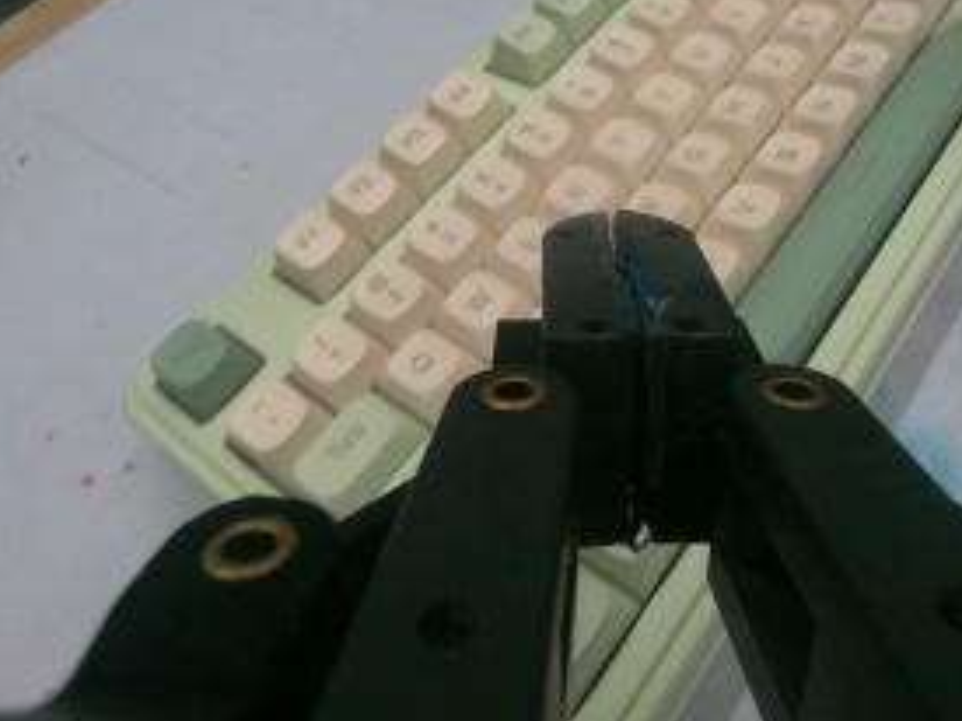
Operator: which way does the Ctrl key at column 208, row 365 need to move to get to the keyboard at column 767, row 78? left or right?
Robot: right
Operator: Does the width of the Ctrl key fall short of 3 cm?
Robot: yes
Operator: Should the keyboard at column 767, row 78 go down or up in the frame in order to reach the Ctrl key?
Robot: down
